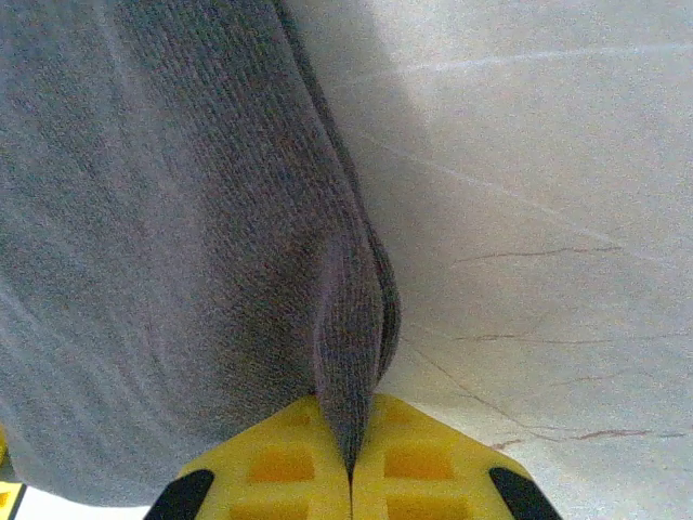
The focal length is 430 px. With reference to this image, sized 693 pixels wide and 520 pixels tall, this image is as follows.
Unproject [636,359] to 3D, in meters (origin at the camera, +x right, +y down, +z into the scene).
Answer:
(0.048, 0.016, 0.069)

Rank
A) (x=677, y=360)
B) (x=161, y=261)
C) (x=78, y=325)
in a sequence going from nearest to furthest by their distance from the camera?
1. (x=677, y=360)
2. (x=161, y=261)
3. (x=78, y=325)

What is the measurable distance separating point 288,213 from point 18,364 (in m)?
0.130

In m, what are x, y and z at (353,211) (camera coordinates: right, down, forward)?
(0.002, -0.008, 0.070)

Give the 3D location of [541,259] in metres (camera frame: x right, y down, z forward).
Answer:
(0.031, 0.000, 0.066)

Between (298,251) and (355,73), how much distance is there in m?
0.030

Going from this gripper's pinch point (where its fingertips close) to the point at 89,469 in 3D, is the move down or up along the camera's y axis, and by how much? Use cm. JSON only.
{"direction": "down", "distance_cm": 4.1}

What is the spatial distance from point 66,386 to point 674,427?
0.524 ft

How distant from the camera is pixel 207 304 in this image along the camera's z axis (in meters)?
0.085

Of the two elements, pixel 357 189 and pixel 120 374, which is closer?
pixel 357 189

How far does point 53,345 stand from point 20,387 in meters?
0.041

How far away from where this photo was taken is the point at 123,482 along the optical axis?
14.5 centimetres

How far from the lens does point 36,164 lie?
93mm

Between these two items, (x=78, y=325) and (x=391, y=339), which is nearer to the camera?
(x=391, y=339)

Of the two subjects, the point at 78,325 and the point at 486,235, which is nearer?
the point at 486,235

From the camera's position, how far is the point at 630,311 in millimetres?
65

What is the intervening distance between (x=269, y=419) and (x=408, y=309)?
0.033 m

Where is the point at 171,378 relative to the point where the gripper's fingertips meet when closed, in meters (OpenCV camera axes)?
(-0.043, -0.006, 0.011)

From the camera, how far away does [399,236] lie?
75 millimetres

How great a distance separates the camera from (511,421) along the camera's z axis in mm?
87

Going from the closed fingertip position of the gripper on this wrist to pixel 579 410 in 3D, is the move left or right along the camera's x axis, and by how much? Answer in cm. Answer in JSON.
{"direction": "right", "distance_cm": 4.3}

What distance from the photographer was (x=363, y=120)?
6.6cm

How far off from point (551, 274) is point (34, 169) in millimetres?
108

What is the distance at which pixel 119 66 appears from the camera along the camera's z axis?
2.80 inches

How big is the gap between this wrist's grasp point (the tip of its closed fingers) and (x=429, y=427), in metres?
0.024

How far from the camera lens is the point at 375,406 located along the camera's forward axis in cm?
8.4

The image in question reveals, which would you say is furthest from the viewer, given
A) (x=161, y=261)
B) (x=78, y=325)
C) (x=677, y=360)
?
(x=78, y=325)
